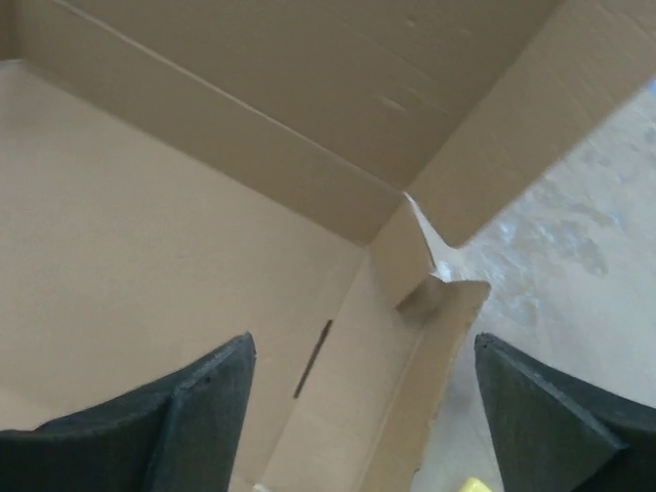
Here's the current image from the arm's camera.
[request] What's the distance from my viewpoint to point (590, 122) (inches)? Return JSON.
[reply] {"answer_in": 7.3}
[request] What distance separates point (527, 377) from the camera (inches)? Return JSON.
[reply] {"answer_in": 3.9}
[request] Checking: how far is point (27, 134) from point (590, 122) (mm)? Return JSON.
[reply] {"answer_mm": 325}
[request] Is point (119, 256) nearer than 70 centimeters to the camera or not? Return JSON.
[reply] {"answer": true}
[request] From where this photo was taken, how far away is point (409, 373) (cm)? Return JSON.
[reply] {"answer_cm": 30.7}
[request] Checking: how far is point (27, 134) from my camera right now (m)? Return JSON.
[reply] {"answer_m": 0.299}
